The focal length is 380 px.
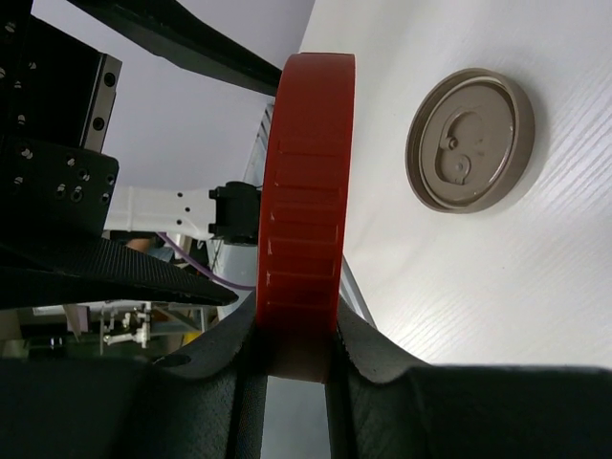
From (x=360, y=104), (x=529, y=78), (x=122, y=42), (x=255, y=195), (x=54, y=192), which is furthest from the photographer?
(x=122, y=42)

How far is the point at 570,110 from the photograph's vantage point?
0.784 ft

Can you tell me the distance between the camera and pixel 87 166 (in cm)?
15.9

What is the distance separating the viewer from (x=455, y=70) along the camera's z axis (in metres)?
0.327

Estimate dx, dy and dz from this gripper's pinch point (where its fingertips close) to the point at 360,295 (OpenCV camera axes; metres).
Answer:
(0.069, 0.055, 0.301)

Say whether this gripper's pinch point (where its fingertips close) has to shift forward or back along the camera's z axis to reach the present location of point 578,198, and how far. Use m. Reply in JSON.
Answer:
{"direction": "forward", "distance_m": 0.084}

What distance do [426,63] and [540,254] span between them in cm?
21.3

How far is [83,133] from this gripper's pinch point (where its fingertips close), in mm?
113

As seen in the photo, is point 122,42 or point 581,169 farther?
point 122,42

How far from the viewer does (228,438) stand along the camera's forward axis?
6.5cm

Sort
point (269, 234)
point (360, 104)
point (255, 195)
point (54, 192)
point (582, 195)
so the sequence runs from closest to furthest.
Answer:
point (269, 234) → point (54, 192) → point (582, 195) → point (360, 104) → point (255, 195)

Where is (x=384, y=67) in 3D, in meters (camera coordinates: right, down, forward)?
(0.089, -0.186, 0.421)

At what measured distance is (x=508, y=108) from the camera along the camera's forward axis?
27.1 centimetres

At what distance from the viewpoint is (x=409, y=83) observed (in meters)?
0.381

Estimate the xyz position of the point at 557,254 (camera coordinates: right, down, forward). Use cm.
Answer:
(16.5, 1.5, 24.4)

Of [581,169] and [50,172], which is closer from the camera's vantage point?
[50,172]

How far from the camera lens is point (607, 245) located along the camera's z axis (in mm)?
218

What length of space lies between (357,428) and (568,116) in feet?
0.864

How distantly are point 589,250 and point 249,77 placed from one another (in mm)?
225

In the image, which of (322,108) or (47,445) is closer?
(47,445)

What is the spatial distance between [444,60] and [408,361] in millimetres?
340

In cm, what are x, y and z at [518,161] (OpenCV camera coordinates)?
(15.1, -5.1, 26.3)

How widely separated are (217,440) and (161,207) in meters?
0.451

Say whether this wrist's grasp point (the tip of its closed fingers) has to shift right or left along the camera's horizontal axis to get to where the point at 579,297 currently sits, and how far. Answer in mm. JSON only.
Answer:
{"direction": "right", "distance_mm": 174}

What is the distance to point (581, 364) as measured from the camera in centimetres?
22.8

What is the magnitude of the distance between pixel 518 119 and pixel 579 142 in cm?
4.1

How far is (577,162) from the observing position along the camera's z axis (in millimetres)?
235
